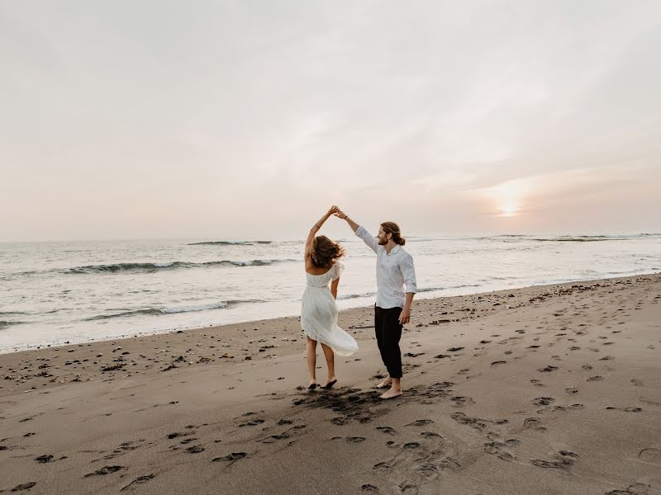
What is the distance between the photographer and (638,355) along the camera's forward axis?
18.2 ft

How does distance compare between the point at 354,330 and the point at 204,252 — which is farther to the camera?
the point at 204,252

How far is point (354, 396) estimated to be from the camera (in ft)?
16.2

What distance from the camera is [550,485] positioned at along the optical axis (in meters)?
2.81

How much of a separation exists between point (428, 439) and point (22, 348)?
10212mm

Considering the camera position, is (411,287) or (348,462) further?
(411,287)

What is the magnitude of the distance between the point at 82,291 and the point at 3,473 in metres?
18.6

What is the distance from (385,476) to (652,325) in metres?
6.79

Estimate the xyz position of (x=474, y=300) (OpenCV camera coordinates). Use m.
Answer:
(4.93, 1.83, 14.16)

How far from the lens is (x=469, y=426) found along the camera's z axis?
376 centimetres

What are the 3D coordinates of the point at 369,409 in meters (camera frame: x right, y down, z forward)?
(0.41, 1.72, 4.38)

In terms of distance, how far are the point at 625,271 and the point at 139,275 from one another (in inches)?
1133

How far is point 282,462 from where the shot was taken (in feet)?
10.8

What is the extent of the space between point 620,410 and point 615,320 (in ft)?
16.5

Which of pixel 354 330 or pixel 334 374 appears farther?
pixel 354 330

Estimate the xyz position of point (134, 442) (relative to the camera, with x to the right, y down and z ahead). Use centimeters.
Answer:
(-190, 189, 397)

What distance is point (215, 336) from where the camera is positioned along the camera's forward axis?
10204 mm

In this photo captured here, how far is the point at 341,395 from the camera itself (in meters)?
5.01

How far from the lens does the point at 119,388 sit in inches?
247

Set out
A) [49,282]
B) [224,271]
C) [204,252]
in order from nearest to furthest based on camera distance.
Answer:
[49,282]
[224,271]
[204,252]

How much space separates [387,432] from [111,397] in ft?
13.7

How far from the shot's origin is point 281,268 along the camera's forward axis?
3131 centimetres

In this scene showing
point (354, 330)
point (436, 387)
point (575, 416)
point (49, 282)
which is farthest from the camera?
point (49, 282)
